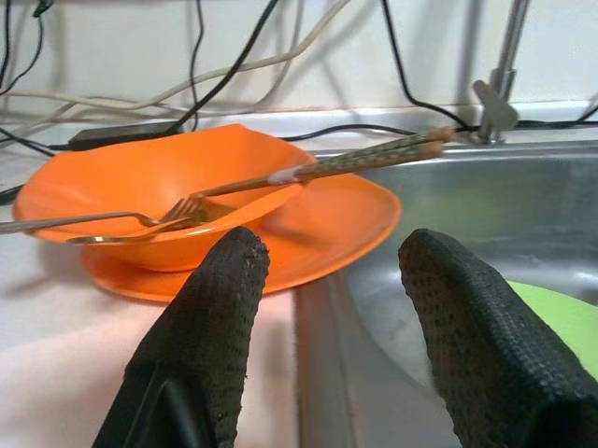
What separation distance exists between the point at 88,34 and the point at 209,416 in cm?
54.8

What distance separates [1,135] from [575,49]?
772mm

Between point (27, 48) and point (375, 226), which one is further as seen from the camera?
point (27, 48)

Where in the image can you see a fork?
[141,221]

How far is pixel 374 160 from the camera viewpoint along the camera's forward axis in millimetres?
189

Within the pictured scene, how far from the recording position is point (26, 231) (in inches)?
7.27

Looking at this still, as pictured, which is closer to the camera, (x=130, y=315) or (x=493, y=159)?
(x=130, y=315)

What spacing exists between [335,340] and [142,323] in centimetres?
11.4

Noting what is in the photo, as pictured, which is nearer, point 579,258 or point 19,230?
point 19,230

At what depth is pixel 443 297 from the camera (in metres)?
0.080

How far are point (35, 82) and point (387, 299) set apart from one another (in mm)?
542

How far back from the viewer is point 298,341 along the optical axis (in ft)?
0.677

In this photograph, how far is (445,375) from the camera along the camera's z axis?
0.257 feet

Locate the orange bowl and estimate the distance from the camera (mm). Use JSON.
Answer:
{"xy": [141, 201], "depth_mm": 303}

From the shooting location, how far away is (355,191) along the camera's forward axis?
327 mm

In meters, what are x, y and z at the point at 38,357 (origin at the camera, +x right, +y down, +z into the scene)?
(-0.143, 0.073, 0.205)

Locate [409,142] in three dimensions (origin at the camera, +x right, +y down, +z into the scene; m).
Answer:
(0.049, -0.037, 0.173)

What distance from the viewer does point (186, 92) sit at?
491 mm

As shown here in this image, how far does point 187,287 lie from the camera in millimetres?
76
